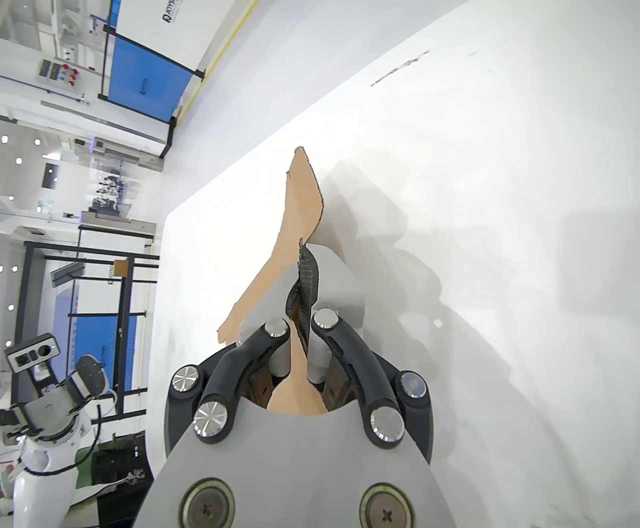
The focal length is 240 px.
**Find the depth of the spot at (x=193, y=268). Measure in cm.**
The camera is 38.5 cm from the spot at (x=193, y=268).

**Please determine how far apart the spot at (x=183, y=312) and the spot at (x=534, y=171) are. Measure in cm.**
~45.3 cm

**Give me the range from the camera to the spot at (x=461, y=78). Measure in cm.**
The camera is 10.0 cm from the spot at (x=461, y=78).

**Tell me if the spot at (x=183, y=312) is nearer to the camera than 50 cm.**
yes

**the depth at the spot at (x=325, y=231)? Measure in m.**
0.159 m or so.

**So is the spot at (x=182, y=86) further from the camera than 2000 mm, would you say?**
yes

